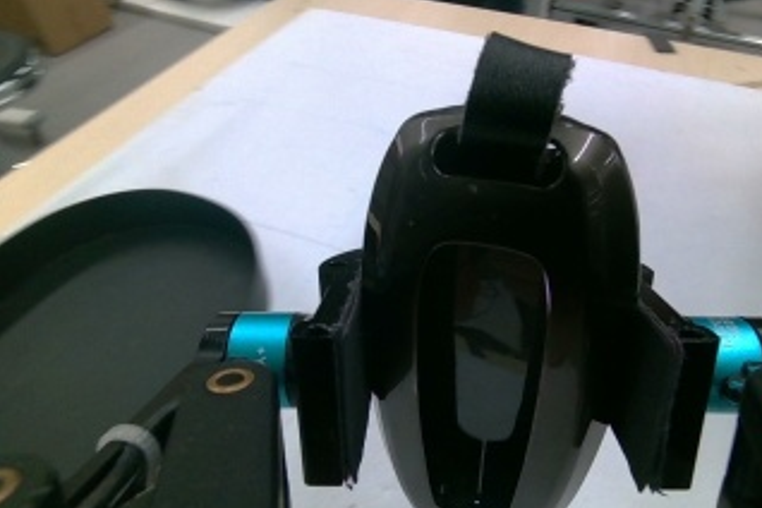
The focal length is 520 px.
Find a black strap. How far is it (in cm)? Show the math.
Location: (523, 73)
Edge pixels: (492, 178), (530, 47)
Span in pixels = √((530 - 492)² + (178 - 47)²) = 136 px
True span ≈ 1.9 cm
Distance = focal length × true span / span in pixels = 520 × 1.9 / 136 = 7.3 cm
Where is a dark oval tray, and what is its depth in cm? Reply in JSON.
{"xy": [63, 327], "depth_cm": 28.4}
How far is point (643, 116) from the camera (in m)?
0.44
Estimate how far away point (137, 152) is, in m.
0.39
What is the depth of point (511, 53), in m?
0.07
